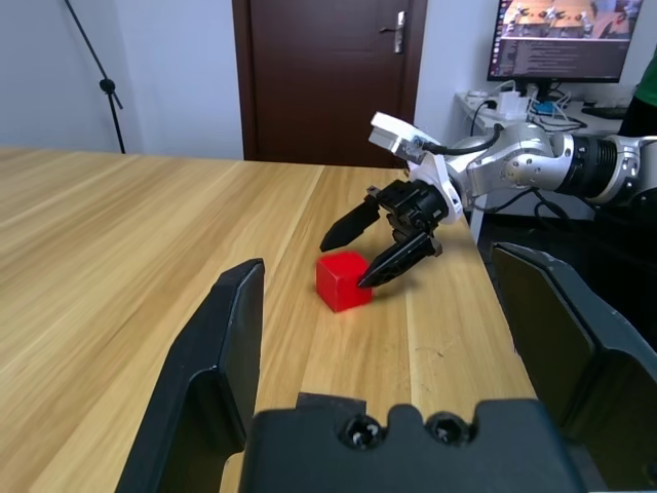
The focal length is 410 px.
Query: Which has more distance from the camera: the spot at (598,369) or the spot at (241,75)?
Result: spot at (241,75)
Query: Which has more distance from the camera: the spot at (625,464) or the spot at (246,104)?
Result: spot at (246,104)
Query: Which has more distance from the camera: the spot at (620,425) or the spot at (33,85)?
Result: spot at (33,85)
Query: At what distance from the camera does the spot at (424,66) appear, in feet? Roughly is fine. Digits only.
Result: 6
Query: Compute the norm of the vector from the spot at (33,85) to the spot at (598,369). (in feet) Roughly is fine. Digits only.
Result: 6
Query: What's the distance between the spot at (246,104) and the spot at (625,464), in feet? Roughly is fine. Digits only.
Result: 7
